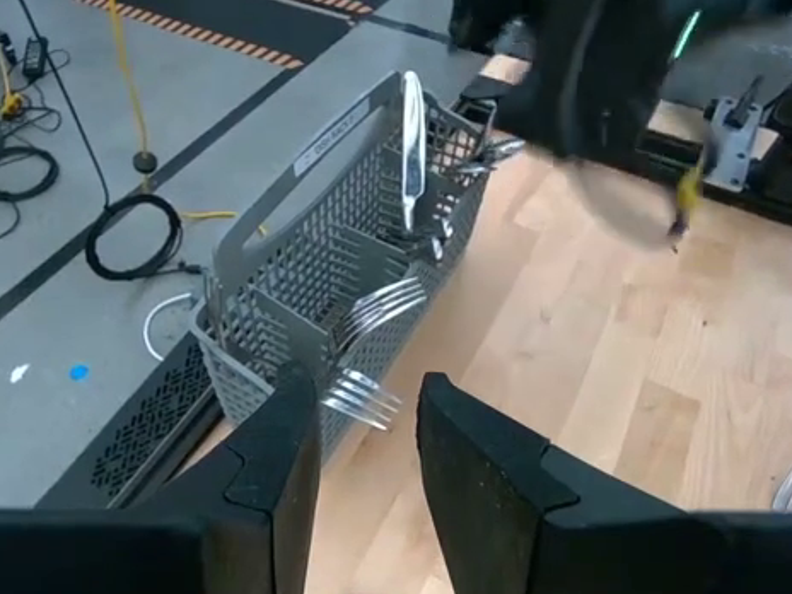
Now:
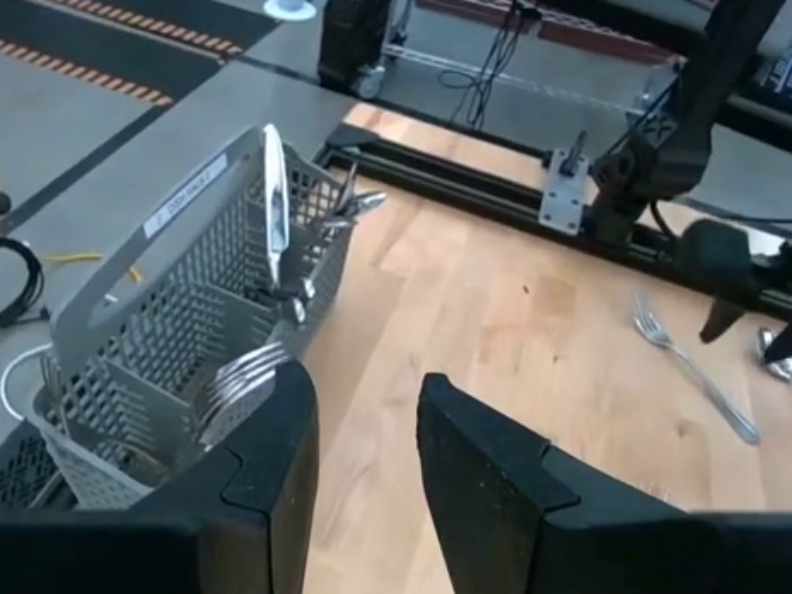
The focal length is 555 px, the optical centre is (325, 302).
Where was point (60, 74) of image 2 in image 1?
[199, 41]
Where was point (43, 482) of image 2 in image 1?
[186, 408]
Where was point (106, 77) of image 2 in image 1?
[241, 43]
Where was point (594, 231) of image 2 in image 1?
[763, 188]
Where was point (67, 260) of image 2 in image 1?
[203, 217]
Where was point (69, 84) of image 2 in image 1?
[207, 50]
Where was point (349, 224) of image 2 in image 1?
[486, 170]
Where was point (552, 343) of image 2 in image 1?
[702, 307]
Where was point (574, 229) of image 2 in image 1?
[737, 186]
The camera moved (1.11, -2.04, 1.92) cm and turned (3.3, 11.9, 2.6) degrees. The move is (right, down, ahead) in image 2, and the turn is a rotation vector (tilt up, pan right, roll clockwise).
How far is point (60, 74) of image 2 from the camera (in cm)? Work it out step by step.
Match in image 1: (199, 41)
Lens distortion: small
Corrected for the turn = (199, 41) rotated by (-3.3, -11.9, -2.6) degrees = (63, 70)
Shift in y = 70 − 74 = -4 px, too small to triangulate
Depth ≈ 234.5 cm
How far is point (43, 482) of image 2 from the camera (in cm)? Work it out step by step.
Match in image 1: (186, 408)
Lens distortion: small
Corrected for the turn = (186, 408) rotated by (-3.3, -11.9, -2.6) degrees = (58, 461)
Shift in y = 461 − 482 = -21 px
Pixels from centre = 461 − 302 = 159 px
Depth = (focal length × move down − pixels from centre × move ahead) / shift = (555 × (-2.04) − 159 × 1.92) / (-21) = (-1132.2 − 305.28) / (-21) = -1437.48 / (-21) = 68.5 cm
